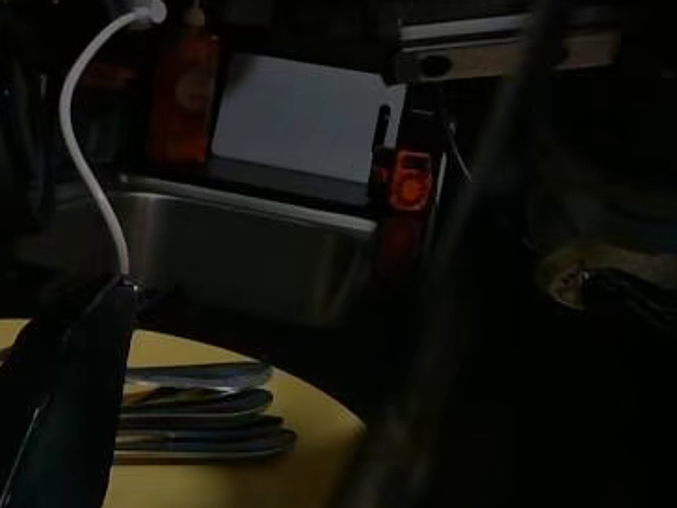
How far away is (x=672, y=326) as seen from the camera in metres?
0.09

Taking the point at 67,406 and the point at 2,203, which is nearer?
the point at 67,406

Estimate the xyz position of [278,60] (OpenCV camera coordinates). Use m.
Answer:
(-0.079, -0.256, 0.973)

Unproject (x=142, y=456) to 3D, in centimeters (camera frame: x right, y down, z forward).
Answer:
(-6.9, 7.1, 26.9)

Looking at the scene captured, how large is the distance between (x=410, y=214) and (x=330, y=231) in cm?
9.7

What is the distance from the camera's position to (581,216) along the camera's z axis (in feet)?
0.65

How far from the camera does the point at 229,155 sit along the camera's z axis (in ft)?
3.26

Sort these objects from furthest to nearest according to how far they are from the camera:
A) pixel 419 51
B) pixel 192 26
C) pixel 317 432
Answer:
pixel 192 26
pixel 317 432
pixel 419 51

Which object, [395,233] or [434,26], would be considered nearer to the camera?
[434,26]

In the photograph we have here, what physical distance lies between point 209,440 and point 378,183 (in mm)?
642

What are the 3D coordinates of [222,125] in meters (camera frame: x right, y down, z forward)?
(-0.154, -0.172, 0.987)

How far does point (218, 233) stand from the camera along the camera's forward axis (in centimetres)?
86.5

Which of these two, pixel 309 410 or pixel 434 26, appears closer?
pixel 434 26

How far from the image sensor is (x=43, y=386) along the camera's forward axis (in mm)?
77

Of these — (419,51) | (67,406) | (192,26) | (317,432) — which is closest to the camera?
(67,406)

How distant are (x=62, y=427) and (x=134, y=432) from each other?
20.7cm

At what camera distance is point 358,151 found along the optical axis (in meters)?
0.99

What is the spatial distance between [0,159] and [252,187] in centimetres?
52.3

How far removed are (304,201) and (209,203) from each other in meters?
0.11

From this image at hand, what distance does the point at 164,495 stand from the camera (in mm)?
255

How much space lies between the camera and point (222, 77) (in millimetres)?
948

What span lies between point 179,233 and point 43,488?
31.86 inches

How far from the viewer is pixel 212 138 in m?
0.97
